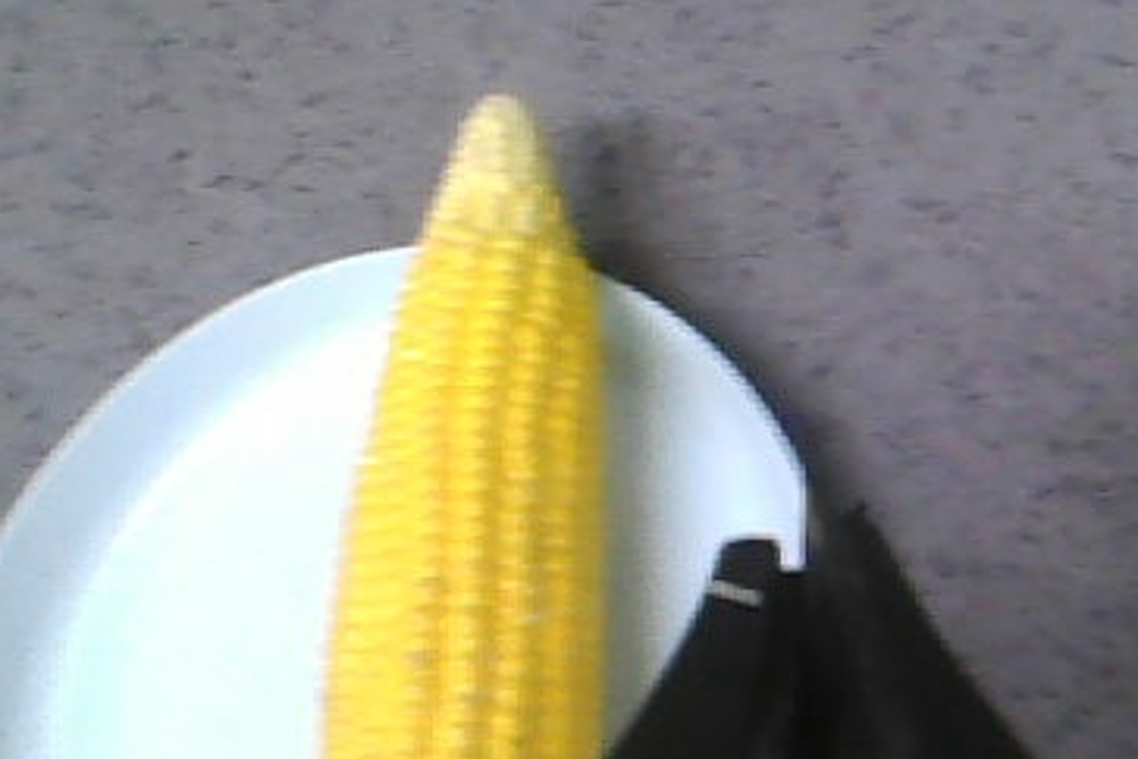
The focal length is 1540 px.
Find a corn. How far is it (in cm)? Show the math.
Location: (465, 625)
Opposite edges: (346, 550), (601, 577)
Size in the image = √((601 − 346)² + (577 − 550)²) = 256 px
Real size ≈ 4.5 cm
Distance = focal length × real size / size in the image = 1540 × 4.5 / 256 = 27.1 cm
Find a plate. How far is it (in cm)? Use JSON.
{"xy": [117, 741], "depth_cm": 31.4}
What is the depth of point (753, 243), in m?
0.324
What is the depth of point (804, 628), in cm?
9.7
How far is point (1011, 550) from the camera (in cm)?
29.0
